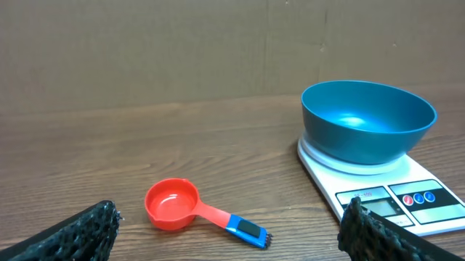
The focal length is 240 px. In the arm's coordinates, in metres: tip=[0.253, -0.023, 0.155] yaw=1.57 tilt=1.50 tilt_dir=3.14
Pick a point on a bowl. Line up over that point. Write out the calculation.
Bowl: at (363, 141)
Where the gripper would land: below the image
Error right in the image ≈ 0.153 m
Error up in the image ≈ 0.167 m
Image right, in the arm's axes = (cos(yaw), sin(yaw)) = (cos(1.57), sin(1.57)) = (0.001, 1.000)
Image up, in the arm's axes = (-sin(yaw), cos(yaw)) = (-1.000, 0.001)
Move = error right × image right + error up × image up = 0.153 × (0.001, 1.000) + 0.167 × (-1.000, 0.001) = (-0.167, 0.153) m
Target = tip + move = (0.253, -0.023) + (-0.167, 0.153) = (0.086, 0.130) m
Length of the move = √((-0.167)² + 0.153²) = 0.226 m
Lined up already (within 0.02 m)? 0.226 ≥ 0.02, so no
